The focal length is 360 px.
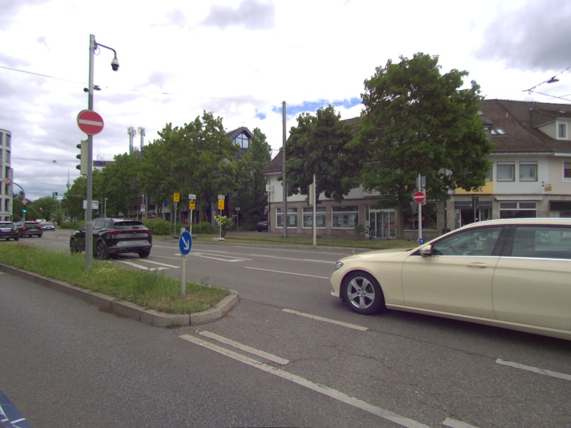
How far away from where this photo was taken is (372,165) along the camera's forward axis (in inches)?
1019

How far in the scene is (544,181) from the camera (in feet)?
91.2

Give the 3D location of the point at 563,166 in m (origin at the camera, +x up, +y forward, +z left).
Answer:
(3.58, 28.13, -21.22)

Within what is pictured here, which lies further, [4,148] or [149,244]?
[4,148]

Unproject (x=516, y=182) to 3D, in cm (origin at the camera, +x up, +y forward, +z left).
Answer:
(234, 2790, -1761)

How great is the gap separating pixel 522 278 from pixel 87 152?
29.8ft

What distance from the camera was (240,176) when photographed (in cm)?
4034

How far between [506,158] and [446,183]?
9.00 meters

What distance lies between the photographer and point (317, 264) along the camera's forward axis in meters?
12.2

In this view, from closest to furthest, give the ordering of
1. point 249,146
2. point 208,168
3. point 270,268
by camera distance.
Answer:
1. point 270,268
2. point 208,168
3. point 249,146

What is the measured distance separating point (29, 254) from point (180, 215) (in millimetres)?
45541

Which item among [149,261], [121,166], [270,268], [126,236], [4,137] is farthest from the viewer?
[4,137]

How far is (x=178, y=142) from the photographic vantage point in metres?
40.0

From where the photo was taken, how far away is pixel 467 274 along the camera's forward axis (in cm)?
447

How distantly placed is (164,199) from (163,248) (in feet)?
126

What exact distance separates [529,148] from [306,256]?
22477 mm

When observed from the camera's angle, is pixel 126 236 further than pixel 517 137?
No

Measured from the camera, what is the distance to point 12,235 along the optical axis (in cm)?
2426

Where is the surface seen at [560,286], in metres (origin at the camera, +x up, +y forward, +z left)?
(-0.74, 3.86, -2.88)

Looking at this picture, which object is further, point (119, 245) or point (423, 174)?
point (423, 174)

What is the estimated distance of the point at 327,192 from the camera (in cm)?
2866

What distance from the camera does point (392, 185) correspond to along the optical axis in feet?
70.1

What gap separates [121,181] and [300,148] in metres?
48.8
